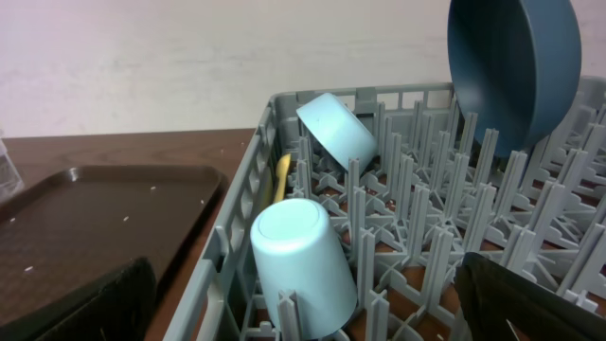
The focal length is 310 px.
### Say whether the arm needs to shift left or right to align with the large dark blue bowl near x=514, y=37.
From what I can see, right.

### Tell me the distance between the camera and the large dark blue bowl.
13.1 inches.

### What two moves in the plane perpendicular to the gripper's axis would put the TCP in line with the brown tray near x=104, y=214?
It's 10.5 inches to the left and 6.1 inches down.

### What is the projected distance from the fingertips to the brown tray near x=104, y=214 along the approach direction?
10.8 inches ahead.

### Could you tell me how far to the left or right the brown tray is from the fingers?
It's 10.5 inches to the left.

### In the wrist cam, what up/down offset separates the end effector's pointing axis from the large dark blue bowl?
Offset is 2.5 inches up.

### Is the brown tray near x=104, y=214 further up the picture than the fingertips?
Yes.

